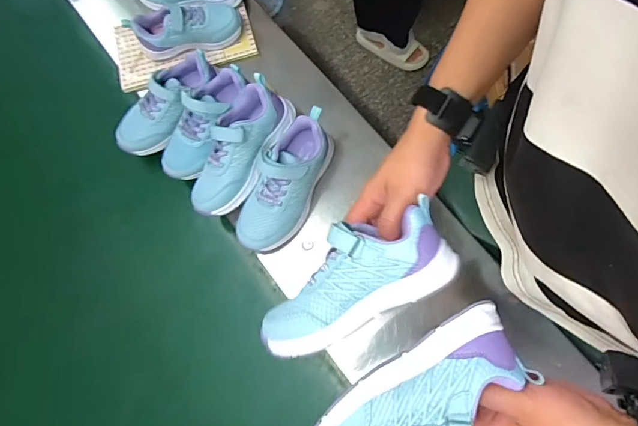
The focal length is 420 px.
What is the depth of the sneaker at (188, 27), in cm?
63.3
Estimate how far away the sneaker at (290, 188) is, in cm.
55.1
